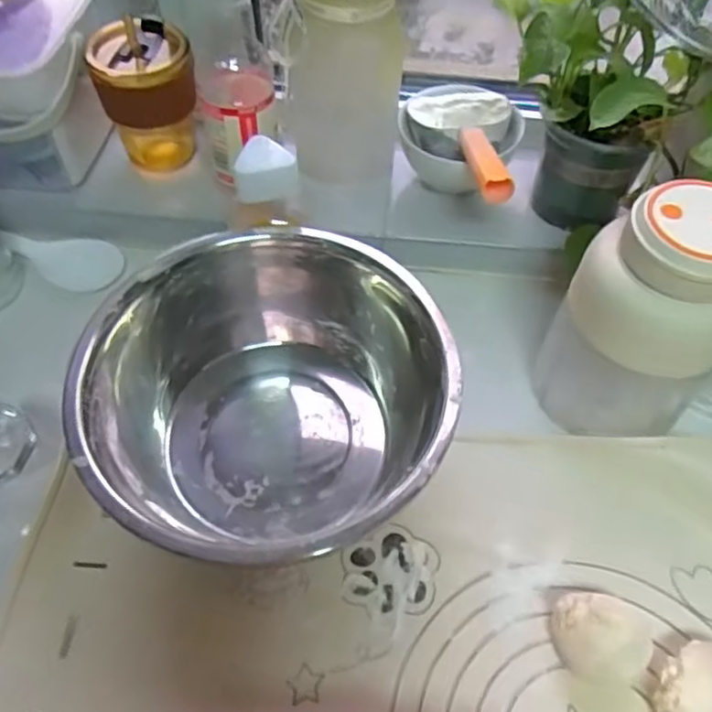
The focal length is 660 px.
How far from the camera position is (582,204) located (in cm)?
58.5

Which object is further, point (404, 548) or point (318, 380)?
point (318, 380)

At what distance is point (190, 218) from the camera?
2.419 feet

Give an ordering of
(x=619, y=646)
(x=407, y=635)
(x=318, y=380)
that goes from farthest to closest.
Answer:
(x=318, y=380) > (x=407, y=635) > (x=619, y=646)

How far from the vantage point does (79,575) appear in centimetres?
46.1

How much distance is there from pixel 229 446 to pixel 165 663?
0.158 m

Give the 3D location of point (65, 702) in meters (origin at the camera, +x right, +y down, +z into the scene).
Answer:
(-0.183, 0.218, 0.418)

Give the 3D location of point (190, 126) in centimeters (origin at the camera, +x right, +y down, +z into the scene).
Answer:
(-16.8, -23.4, 67.7)

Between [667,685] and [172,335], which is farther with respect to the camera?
[172,335]

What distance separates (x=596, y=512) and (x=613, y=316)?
15.1cm

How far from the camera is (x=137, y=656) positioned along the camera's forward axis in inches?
17.09

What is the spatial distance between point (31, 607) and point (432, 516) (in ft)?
0.924

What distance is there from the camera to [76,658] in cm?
43.4

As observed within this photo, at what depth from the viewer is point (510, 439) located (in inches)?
20.32

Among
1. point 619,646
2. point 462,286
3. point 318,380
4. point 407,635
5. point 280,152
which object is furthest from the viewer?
point 462,286

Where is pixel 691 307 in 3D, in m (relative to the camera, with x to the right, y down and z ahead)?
(0.206, -0.030, 0.409)

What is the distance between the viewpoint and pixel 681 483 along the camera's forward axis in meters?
0.486

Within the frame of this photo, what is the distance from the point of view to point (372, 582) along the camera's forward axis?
1.514 ft

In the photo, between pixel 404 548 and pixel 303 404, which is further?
pixel 303 404

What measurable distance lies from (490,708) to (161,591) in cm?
22.8

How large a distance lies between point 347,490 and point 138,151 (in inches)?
15.80

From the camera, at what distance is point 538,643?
1.437 ft

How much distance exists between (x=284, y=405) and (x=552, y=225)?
0.296m
